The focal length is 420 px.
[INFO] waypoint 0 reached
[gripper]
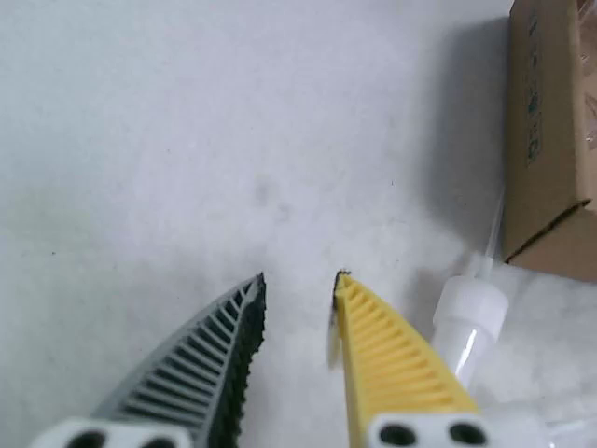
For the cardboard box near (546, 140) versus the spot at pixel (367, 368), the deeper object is the cardboard box near (546, 140).
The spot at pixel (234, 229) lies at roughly 8 inches from the camera.
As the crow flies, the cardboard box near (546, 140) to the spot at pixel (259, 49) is 6 inches.
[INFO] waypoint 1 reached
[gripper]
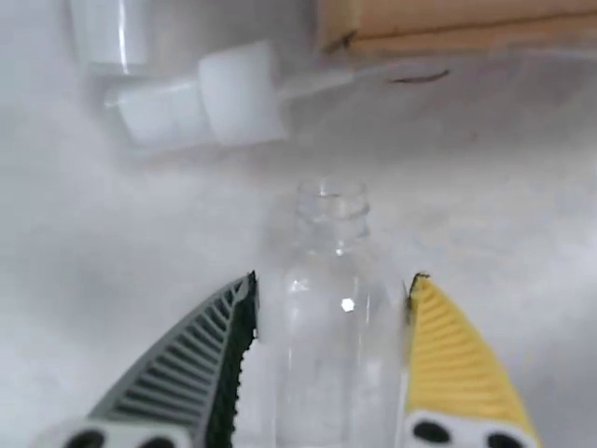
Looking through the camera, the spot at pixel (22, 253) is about 5 inches away.
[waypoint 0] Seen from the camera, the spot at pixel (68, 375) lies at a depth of 6 inches.
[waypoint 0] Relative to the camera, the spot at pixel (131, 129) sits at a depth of 9 inches.
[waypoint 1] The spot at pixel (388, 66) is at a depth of 5 inches.
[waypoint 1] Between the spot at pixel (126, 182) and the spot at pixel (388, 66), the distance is 3 inches.
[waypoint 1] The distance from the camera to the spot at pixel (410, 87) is 5 inches.
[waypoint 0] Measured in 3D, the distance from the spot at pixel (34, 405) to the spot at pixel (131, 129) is 5 inches.
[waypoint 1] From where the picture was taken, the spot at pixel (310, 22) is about 5 inches away.
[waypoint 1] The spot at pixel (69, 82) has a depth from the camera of 5 inches.
